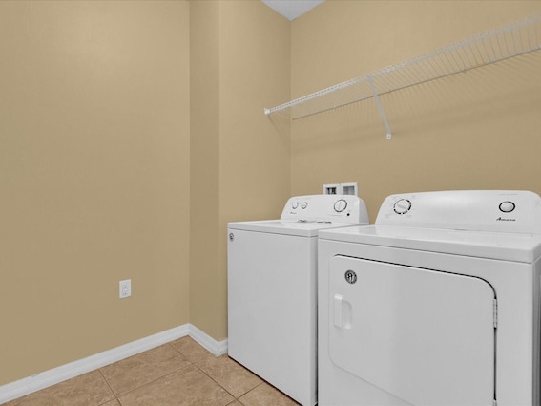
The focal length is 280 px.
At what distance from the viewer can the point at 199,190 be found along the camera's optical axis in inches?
73.8

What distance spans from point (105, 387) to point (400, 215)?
168cm

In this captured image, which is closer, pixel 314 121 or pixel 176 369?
pixel 176 369

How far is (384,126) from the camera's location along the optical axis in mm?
1713

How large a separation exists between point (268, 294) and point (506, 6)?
1.74 metres

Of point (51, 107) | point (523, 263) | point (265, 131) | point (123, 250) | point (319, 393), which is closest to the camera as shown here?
point (523, 263)

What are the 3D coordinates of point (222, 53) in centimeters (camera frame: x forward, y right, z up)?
(175, -30, 93)

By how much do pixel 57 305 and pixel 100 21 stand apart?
1.56 metres

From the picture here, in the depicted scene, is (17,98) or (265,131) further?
(265,131)

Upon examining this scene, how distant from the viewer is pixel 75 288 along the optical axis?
150 centimetres

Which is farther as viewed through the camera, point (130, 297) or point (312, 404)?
point (130, 297)

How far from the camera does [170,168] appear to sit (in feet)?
6.15

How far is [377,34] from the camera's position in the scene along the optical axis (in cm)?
173

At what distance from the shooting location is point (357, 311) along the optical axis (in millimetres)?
1024

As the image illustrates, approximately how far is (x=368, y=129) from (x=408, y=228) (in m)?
0.79

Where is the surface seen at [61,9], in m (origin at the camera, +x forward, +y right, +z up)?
(1.45, -1.08, 1.00)

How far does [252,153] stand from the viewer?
6.31ft

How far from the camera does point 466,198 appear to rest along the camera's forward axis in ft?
3.95

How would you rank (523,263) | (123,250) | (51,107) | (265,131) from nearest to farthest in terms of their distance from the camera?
(523,263), (51,107), (123,250), (265,131)

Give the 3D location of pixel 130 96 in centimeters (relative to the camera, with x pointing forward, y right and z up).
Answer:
(170, -85, 65)

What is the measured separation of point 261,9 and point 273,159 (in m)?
1.06

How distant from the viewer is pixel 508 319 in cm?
74

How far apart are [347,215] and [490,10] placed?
3.85ft
